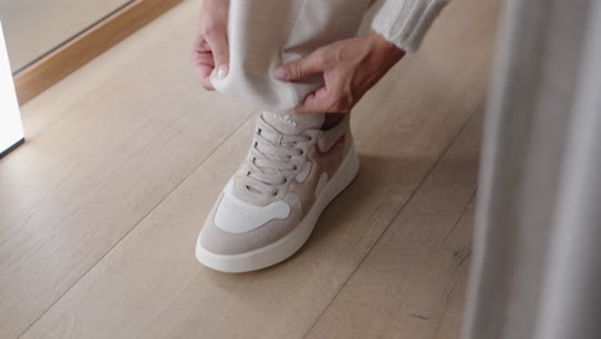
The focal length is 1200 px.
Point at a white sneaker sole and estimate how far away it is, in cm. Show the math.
Position in the image: (292, 236)
Edge pixels: (221, 271), (357, 172)
Size in pixels = √((357 − 221)² + (271 − 172)²) = 168 px
Real size ≈ 20.3 cm
Distance from the camera = focal length × real size / size in pixels = 1200 × 20.3 / 168 = 145.0 cm
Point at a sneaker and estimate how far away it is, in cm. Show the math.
Position in the image: (278, 191)
Edge pixels: (213, 269), (347, 114)
Size in pixels = √((347 − 213)² + (269 − 114)²) = 205 px
Real size ≈ 24.8 cm
Distance from the camera = focal length × real size / size in pixels = 1200 × 24.8 / 205 = 145.2 cm
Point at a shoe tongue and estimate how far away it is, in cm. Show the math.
Position in the image: (293, 121)
Edge pixels: (263, 118), (322, 122)
Size in pixels = √((322 − 263)² + (122 − 118)²) = 59 px
Real size ≈ 7.2 cm
Distance from the camera = focal length × real size / size in pixels = 1200 × 7.2 / 59 = 146.4 cm
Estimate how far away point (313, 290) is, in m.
1.415
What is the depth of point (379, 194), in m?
1.545
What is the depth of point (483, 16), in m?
1.872
